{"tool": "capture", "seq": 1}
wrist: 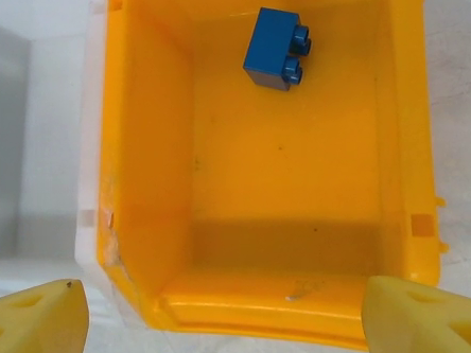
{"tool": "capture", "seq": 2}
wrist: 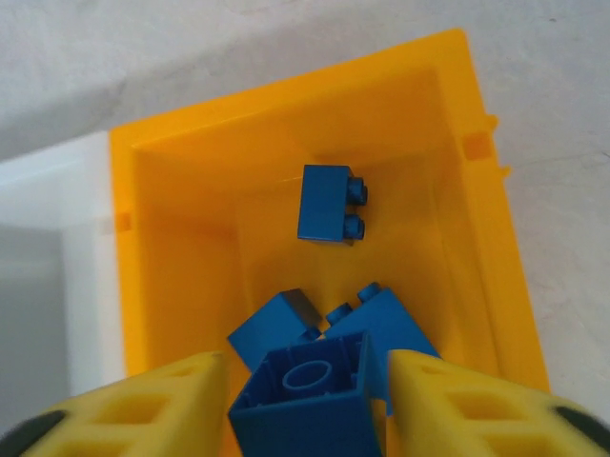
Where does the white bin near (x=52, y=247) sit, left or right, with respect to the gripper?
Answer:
left
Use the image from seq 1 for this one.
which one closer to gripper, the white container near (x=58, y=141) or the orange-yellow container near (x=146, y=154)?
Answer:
The orange-yellow container is nearest.
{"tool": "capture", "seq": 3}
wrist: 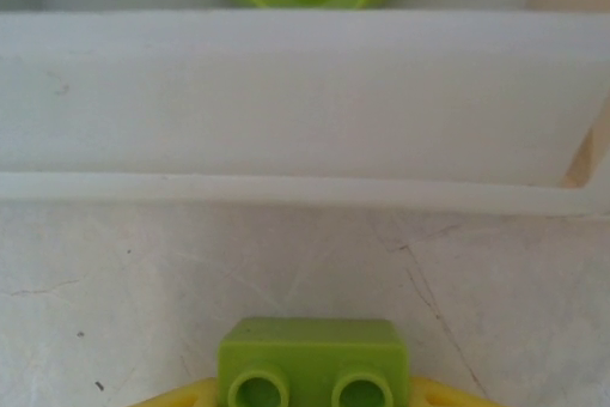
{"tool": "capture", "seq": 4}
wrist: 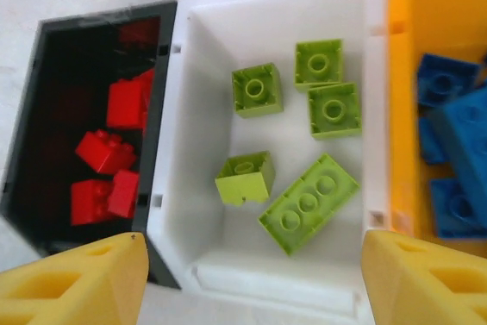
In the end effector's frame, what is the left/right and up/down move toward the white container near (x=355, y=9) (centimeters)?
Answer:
Go 5.8 cm to the right and 4.6 cm up.
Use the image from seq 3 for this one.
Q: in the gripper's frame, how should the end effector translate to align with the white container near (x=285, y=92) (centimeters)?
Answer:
Shift 0.4 cm to the left and 6.2 cm up.
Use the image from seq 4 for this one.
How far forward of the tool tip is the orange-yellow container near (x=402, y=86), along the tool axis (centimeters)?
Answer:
Looks like 7.7 cm.
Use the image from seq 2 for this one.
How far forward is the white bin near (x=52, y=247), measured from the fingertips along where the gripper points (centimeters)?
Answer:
The white bin near (x=52, y=247) is 12.5 cm ahead.
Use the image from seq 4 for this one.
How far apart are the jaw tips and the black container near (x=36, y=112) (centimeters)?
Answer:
roughly 21.7 cm
